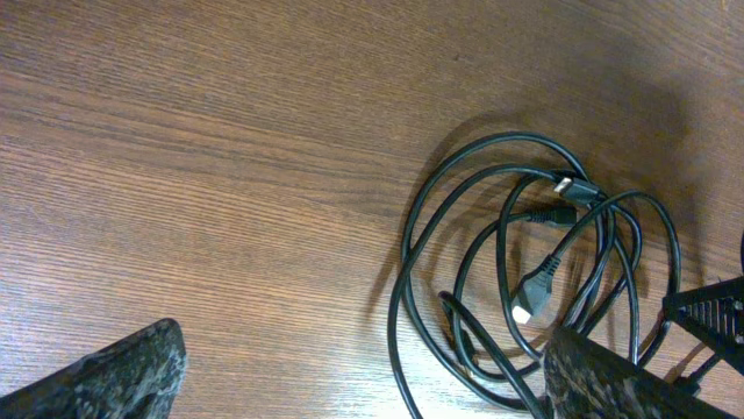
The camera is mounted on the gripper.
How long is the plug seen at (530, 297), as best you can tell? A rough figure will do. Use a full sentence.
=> Measured along its longest side, the plug seen at (530, 297) is about 5 cm.
